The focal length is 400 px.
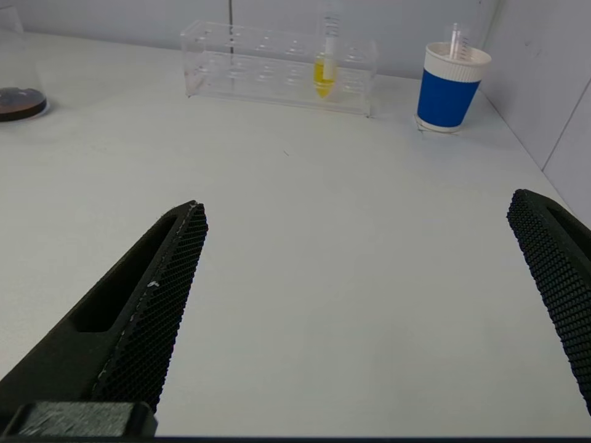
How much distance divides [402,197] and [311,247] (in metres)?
0.119

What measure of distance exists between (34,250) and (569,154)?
48.6cm

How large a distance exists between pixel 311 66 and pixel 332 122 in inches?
6.23

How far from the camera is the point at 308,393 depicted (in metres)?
0.221

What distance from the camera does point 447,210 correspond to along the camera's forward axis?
36.7 centimetres

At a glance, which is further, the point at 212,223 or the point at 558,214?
the point at 212,223

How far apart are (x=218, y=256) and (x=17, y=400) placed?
23.4 cm

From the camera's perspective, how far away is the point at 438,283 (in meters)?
0.292

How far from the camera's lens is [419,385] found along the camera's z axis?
227mm

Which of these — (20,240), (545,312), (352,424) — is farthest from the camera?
(20,240)

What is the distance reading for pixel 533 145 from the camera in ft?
1.534

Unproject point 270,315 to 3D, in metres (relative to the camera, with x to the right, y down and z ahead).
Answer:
(-0.016, 0.061, 0.262)

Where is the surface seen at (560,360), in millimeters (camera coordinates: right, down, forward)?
(171, 90, 243)

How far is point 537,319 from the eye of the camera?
0.885 ft

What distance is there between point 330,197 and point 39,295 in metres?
0.232

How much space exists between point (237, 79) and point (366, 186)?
262 mm

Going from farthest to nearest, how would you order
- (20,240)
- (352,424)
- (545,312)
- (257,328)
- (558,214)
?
(20,240) → (545,312) → (257,328) → (352,424) → (558,214)

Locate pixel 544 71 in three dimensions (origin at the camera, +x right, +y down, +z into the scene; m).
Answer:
(0.297, -0.180, 0.455)

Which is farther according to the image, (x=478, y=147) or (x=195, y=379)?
(x=478, y=147)

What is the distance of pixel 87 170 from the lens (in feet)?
1.231

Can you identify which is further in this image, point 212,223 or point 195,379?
point 212,223

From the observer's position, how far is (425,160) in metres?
0.439

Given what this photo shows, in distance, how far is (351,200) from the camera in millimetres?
369
